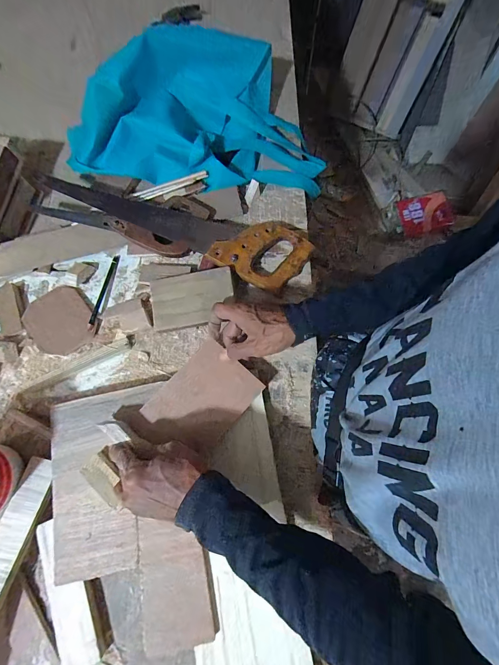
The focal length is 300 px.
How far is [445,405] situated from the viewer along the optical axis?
0.194 meters

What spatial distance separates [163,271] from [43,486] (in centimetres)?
34.2

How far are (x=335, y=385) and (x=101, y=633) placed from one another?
416mm

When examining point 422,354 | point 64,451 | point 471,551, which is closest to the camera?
point 471,551

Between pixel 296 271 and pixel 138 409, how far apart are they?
31.3 centimetres

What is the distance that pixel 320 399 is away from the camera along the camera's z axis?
0.404 meters

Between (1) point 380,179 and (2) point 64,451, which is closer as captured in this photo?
(2) point 64,451

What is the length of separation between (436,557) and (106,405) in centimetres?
39.6

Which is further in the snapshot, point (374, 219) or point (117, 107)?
point (374, 219)

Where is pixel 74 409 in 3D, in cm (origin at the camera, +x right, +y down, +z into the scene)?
(-24.2, 10.7, 41.8)

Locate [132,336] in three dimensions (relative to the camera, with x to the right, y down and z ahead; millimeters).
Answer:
(-183, 6, 471)

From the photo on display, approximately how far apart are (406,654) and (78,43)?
1070 millimetres

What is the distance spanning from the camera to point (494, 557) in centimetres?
15.1

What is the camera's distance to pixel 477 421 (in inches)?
6.67

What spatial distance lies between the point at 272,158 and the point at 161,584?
2.134 ft

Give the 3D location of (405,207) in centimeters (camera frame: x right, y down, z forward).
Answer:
(69.6, -55.6, 134.8)

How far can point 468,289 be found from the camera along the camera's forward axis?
202 millimetres

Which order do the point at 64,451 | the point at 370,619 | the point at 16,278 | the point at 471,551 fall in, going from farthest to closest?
the point at 16,278 > the point at 64,451 > the point at 370,619 > the point at 471,551

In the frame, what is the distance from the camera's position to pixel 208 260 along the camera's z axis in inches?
18.73

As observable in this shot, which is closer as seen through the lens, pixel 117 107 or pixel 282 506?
pixel 282 506

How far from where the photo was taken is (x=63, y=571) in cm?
36.4

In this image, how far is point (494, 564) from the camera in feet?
0.493

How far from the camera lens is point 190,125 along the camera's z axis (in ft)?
1.845
